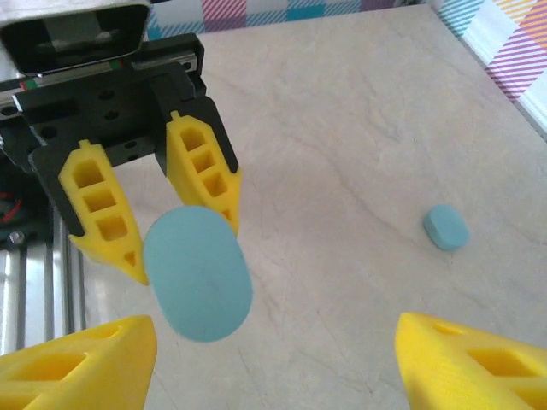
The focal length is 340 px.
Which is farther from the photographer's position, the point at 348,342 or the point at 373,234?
the point at 373,234

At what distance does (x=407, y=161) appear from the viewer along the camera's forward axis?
500mm

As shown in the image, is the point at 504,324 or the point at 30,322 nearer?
the point at 30,322

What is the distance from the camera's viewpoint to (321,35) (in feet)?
2.081

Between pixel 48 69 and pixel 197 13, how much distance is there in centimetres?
60.6

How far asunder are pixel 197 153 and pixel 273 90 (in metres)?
0.440

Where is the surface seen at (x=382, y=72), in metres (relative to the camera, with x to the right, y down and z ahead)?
(0.201, -0.238, 0.593)

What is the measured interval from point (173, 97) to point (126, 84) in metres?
0.020

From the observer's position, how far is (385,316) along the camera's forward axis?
1.279 feet

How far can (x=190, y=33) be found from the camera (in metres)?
0.166

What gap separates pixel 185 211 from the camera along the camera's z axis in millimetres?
147

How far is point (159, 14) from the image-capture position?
622 mm

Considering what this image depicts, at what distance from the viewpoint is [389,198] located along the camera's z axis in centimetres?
46.7

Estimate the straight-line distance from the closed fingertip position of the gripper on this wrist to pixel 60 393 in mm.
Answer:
52

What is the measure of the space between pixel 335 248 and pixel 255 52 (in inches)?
15.34

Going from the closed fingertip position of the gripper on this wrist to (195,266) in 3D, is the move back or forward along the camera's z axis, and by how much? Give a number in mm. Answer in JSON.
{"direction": "forward", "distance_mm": 52}

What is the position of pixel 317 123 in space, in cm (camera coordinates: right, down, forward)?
(7.5, -13.0, 52.7)

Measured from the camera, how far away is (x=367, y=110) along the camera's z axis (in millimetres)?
546

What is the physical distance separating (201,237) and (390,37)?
2.153 ft

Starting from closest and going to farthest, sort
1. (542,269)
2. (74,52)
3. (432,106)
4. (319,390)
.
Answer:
(74,52)
(319,390)
(542,269)
(432,106)

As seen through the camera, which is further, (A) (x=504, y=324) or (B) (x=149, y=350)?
(A) (x=504, y=324)

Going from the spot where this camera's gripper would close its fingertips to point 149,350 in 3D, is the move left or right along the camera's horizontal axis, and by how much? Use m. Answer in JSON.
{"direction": "left", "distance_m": 0.034}

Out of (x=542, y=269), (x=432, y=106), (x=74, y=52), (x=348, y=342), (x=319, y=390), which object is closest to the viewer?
(x=74, y=52)

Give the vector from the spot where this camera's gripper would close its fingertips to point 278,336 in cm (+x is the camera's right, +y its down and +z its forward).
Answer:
(0.8, 11.0, 28.1)

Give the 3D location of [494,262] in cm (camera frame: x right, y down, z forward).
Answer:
(29.0, 7.3, 42.9)

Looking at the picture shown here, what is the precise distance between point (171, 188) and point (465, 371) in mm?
434

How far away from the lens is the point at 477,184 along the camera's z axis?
487 mm
